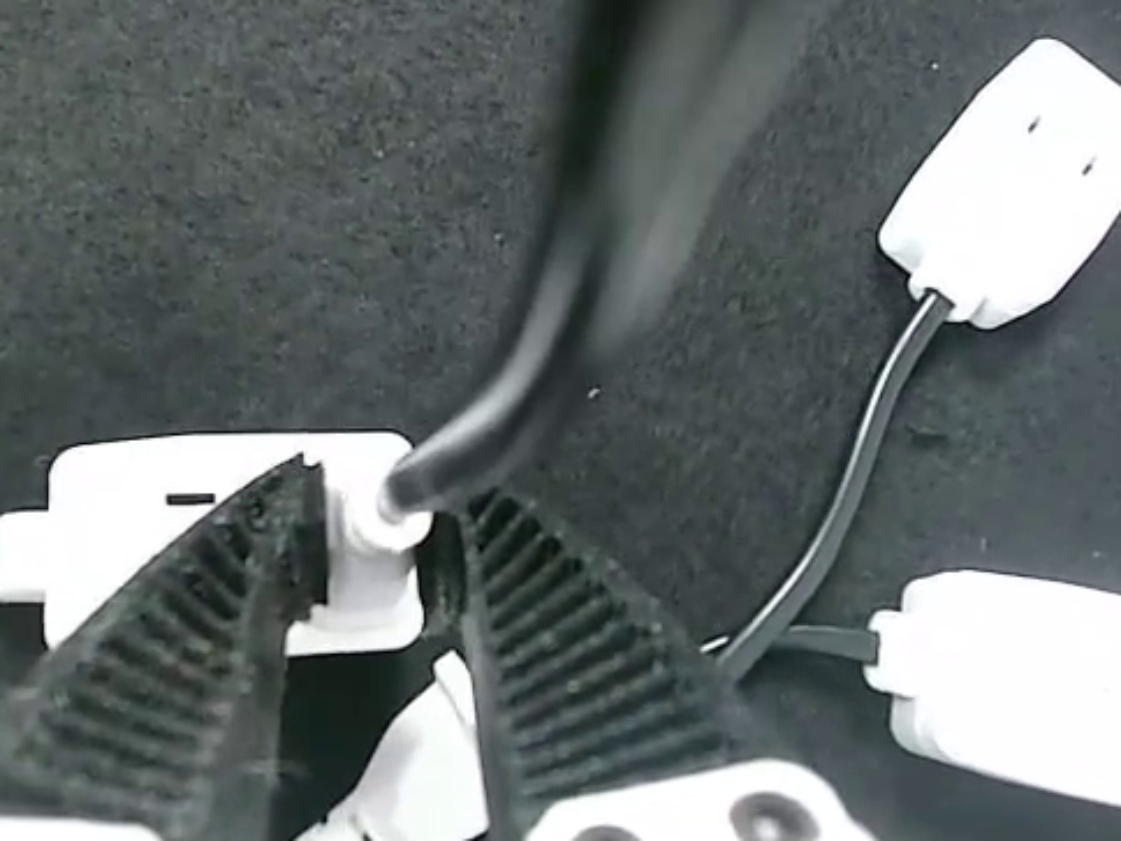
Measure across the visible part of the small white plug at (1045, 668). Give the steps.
Actual size ≈ 2.8 cm
Edges: (1021, 781), (1063, 584)
Size in pixels = sqrt((1063 - 1021)^2 + (781 - 584)^2) = 201 px
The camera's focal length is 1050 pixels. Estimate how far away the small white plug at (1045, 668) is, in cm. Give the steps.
Distance from the camera = focal length * actual size / size in pixels = 1050 * 2.8 / 201 = 14.6 cm
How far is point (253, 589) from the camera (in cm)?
10.4
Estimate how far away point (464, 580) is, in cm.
11.1
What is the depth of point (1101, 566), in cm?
17.2
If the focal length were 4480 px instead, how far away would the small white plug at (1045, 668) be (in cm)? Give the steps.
Distance from the camera = focal length * actual size / size in pixels = 4480 * 2.8 / 201 = 62.4 cm
